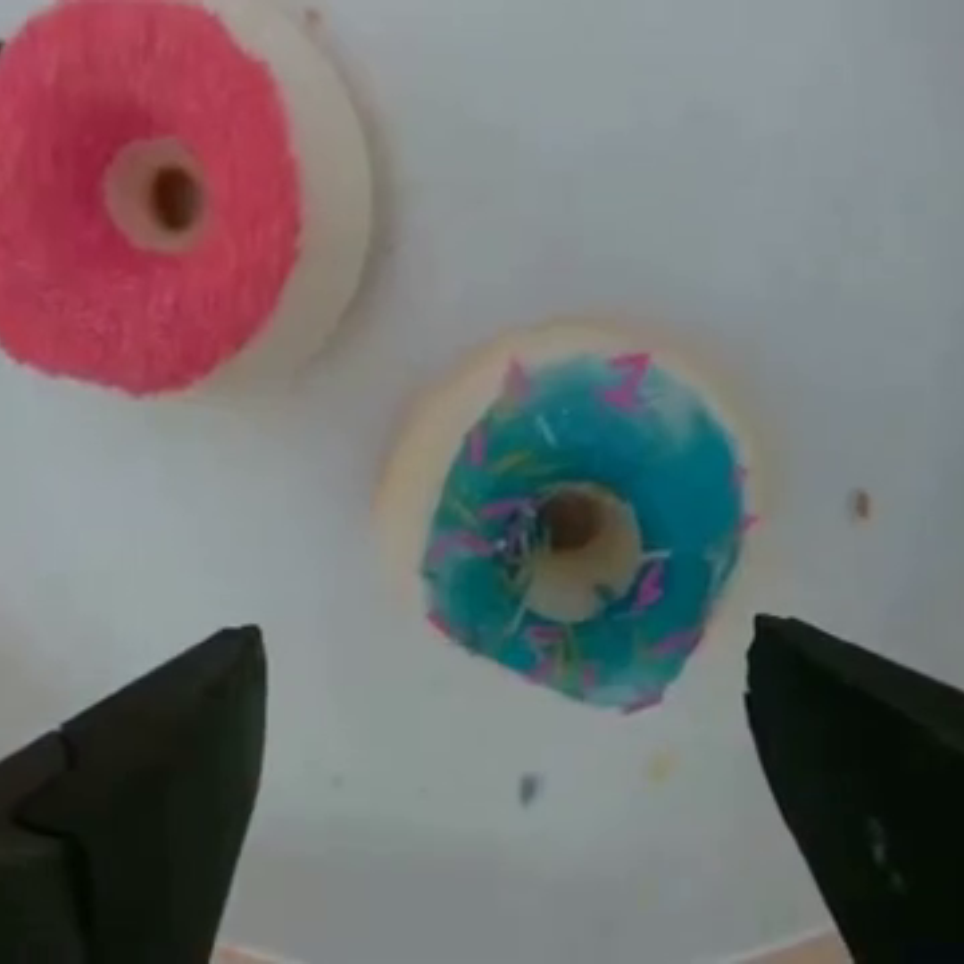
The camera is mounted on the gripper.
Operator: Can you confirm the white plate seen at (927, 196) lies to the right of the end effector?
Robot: yes
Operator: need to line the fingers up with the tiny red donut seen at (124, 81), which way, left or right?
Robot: left
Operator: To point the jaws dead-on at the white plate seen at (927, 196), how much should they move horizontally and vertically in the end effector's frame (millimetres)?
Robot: 48 to the right and 53 up
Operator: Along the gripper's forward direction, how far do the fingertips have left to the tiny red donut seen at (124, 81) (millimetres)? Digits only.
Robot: 8
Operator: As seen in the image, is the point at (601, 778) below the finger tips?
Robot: yes
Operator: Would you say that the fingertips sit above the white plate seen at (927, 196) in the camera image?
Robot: no
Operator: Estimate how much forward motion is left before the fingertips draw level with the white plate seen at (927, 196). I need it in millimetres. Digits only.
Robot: 7
